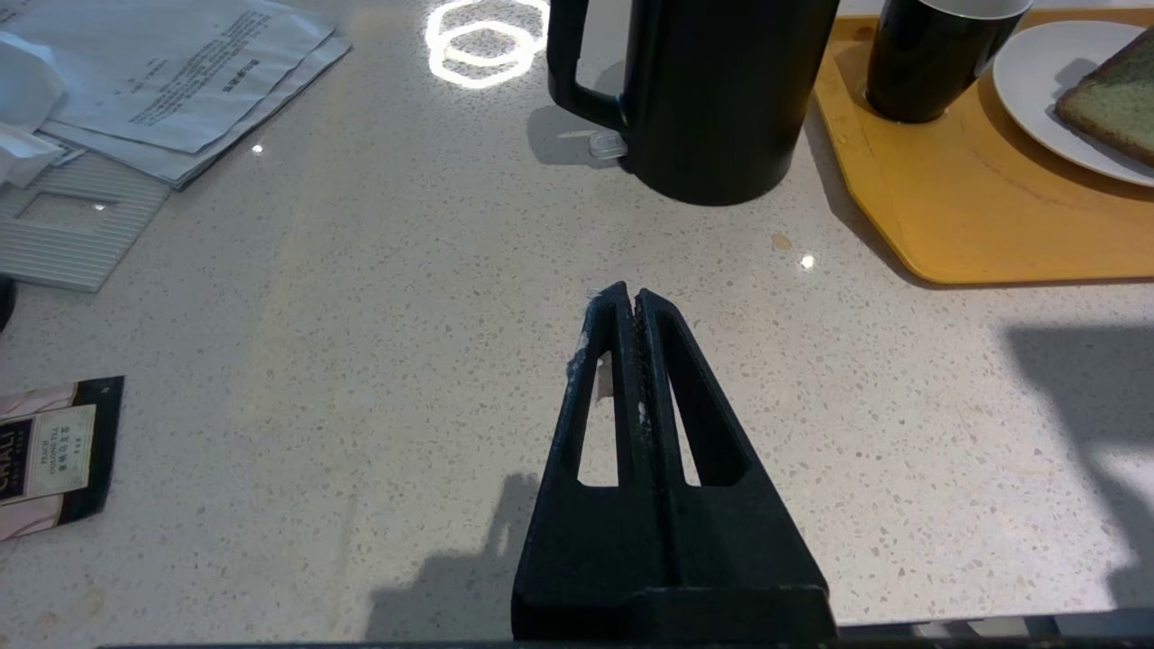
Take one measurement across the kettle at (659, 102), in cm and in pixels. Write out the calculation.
True span ≈ 16.6 cm
Opposite edges: (556, 102), (808, 102)
Span in the image = 808 − 556 = 252 px
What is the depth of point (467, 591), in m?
0.29
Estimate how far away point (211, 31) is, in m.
0.53
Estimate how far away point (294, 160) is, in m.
0.45
